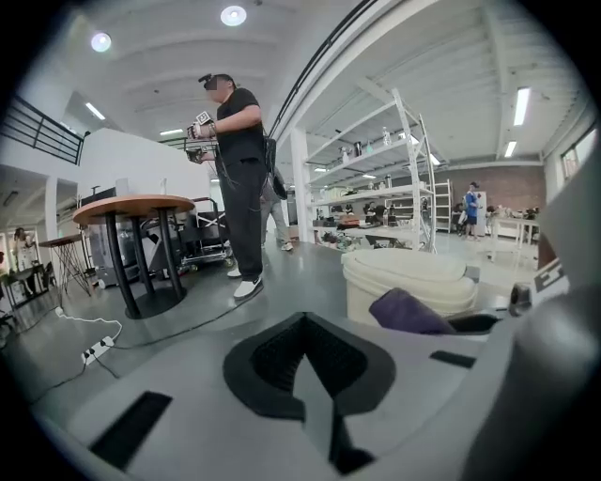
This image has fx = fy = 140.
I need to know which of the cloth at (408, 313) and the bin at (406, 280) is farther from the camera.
The bin.
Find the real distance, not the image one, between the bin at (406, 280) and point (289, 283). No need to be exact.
101 centimetres.
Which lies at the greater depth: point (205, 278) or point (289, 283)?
Point (205, 278).
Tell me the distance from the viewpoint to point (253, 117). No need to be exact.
67 centimetres.
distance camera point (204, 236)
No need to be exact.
138 centimetres.
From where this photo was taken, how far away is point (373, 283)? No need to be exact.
24 centimetres.
